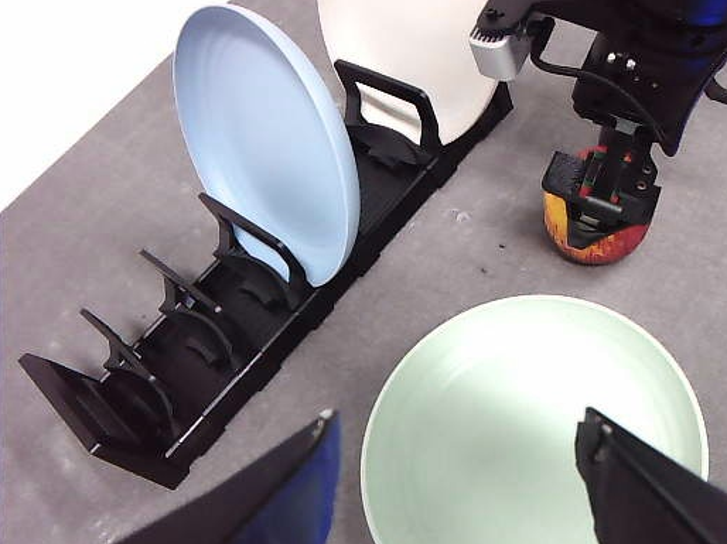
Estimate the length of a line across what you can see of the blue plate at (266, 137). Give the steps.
Actual size ~ 19.5 cm
Opposite edges: (208, 7), (328, 278)
Size in the image = sqrt((328 - 208)**2 + (278 - 7)**2) = 296 px
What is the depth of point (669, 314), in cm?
42.1
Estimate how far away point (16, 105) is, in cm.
67.4
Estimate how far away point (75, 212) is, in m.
0.660
